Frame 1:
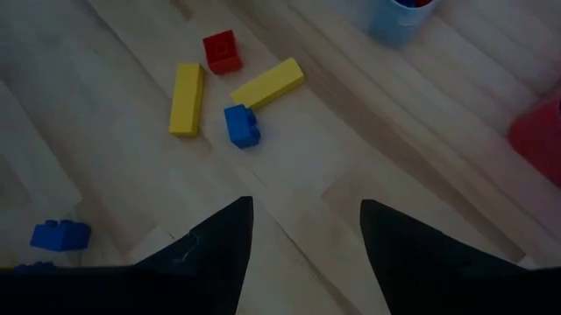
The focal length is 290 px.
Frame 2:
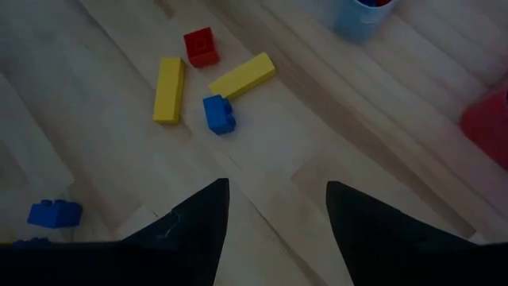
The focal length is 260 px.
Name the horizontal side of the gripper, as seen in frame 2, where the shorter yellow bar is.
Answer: Left.
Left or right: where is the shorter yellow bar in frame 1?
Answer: Left.
